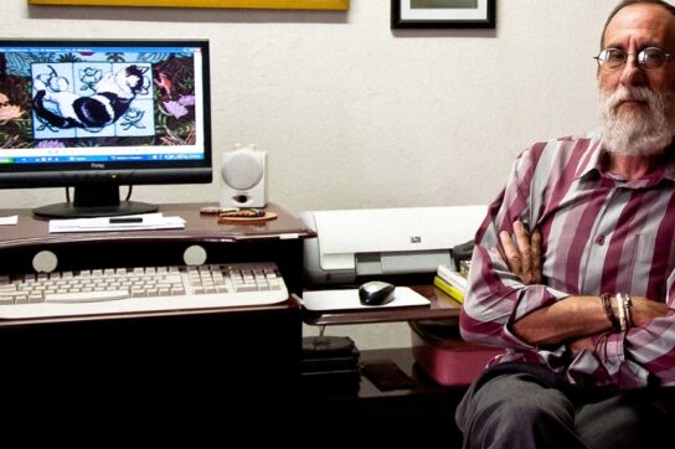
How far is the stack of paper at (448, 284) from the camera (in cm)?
282.0
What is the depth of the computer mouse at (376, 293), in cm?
268.8
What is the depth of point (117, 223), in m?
2.67
